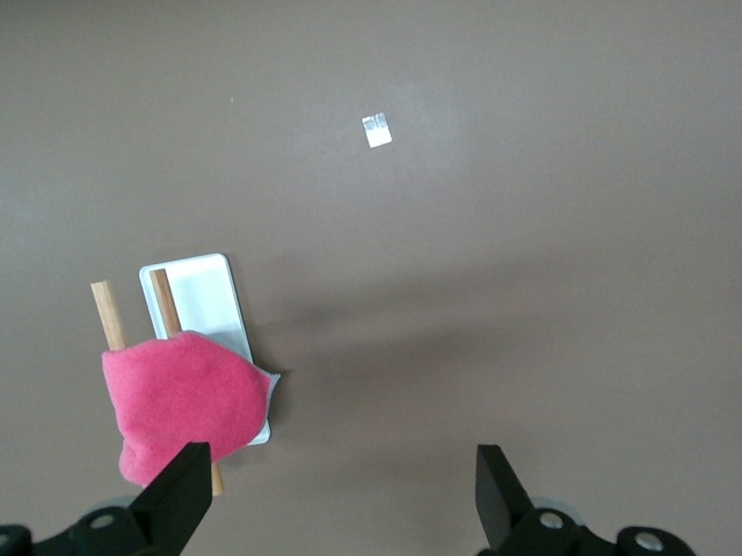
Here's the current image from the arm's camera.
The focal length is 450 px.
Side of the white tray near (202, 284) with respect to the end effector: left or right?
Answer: left
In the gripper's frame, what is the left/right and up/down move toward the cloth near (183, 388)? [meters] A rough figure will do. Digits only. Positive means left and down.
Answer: (+0.18, +0.06)
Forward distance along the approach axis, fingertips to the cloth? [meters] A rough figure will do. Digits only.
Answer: 0.27
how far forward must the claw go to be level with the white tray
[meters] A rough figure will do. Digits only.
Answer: 0.37
